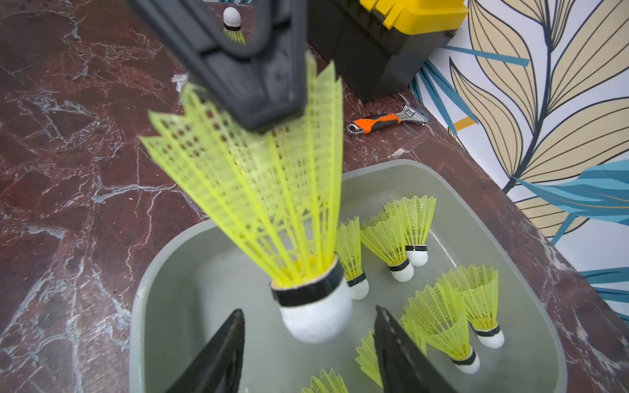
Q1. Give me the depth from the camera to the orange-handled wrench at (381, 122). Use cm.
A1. About 40.0 cm

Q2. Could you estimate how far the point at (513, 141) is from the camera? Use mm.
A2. About 411 mm

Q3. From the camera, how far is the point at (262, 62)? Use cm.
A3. About 4.7 cm

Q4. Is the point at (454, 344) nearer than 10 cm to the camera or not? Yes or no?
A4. No

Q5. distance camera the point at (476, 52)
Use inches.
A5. About 16.4 in

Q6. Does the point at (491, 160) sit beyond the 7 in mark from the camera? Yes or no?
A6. Yes

